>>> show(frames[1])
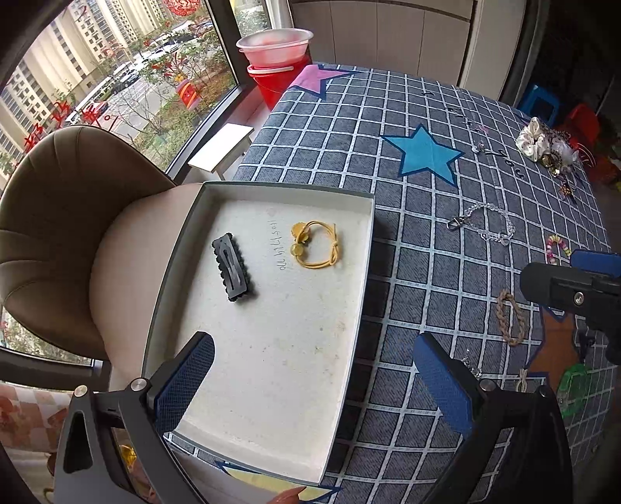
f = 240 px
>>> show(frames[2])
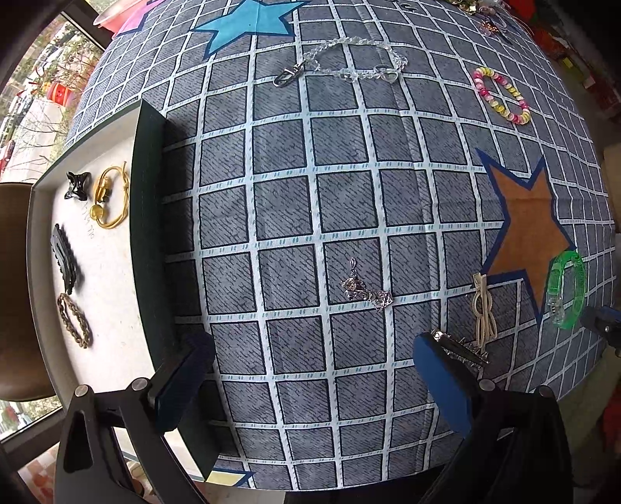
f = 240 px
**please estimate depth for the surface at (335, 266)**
5.6in.

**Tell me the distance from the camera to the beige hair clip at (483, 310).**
About 5.4in.

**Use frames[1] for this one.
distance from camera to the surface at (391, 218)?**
10.4in or so.

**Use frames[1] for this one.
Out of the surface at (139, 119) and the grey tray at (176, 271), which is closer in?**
Looks like the grey tray at (176, 271).

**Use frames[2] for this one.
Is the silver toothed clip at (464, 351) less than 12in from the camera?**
yes

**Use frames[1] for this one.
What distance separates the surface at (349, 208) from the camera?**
It's about 10.4in away.

